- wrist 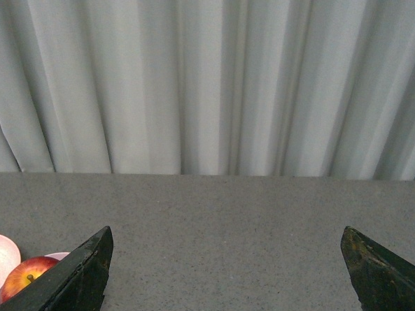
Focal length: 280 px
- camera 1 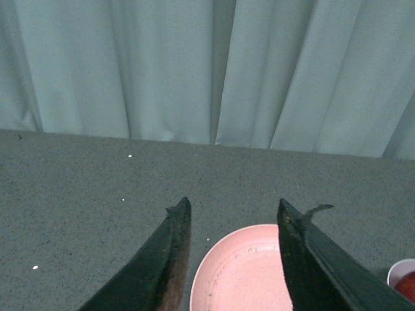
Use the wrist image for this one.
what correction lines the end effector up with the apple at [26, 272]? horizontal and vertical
0.217 m to the left and 0.203 m down, then it's aligned.
